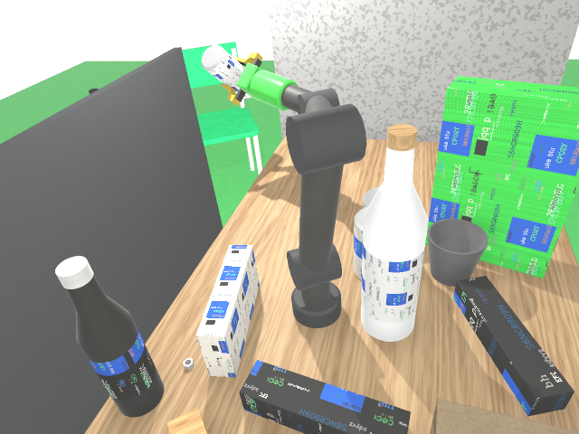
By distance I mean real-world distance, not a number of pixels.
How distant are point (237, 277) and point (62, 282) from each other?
233 millimetres

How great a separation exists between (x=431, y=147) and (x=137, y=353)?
819mm

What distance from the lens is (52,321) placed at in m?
0.790

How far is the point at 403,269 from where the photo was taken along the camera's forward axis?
1.630 feet

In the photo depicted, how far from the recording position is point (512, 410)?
1.597ft

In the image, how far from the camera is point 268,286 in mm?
685

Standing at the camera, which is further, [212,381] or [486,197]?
[486,197]

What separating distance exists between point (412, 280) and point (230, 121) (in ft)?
6.940

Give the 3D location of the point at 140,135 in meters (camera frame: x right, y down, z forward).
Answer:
(-0.352, -0.194, 0.981)

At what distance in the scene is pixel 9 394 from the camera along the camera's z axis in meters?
0.717

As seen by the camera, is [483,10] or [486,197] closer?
[486,197]

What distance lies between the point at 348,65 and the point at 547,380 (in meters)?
0.766

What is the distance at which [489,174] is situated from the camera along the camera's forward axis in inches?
23.63

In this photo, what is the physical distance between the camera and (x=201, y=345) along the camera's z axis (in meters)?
0.519

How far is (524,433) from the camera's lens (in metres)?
0.398

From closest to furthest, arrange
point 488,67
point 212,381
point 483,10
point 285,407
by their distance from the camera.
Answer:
point 285,407, point 212,381, point 483,10, point 488,67

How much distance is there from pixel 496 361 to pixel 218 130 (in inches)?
81.68

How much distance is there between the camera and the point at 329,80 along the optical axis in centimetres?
102.1

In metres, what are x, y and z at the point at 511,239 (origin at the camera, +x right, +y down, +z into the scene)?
(0.342, 0.034, 0.637)

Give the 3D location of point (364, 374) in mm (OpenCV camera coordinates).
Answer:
(97, 206, 540)

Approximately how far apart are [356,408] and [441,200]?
1.175ft

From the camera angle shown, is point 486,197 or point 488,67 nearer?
point 486,197

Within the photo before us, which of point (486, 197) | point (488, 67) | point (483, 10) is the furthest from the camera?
point (488, 67)
